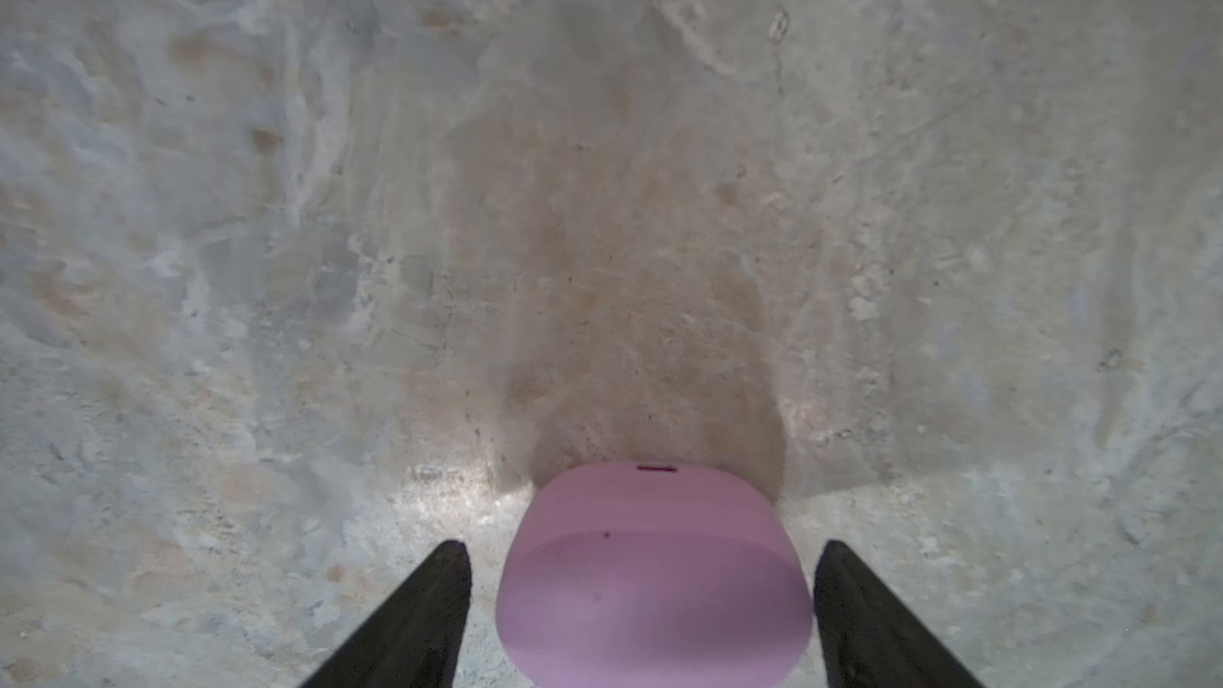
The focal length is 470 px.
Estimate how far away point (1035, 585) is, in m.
0.115
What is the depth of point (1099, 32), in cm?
8.3
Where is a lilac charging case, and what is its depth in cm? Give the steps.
Location: (655, 586)
Edge pixels: (503, 575), (803, 575)
Size in the image = 803 - 503 = 300 px
True size ≈ 5.4 cm
Distance from the camera = focal length * true size / size in the image = 470 * 5.4 / 300 = 8.5 cm
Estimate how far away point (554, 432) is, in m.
0.105
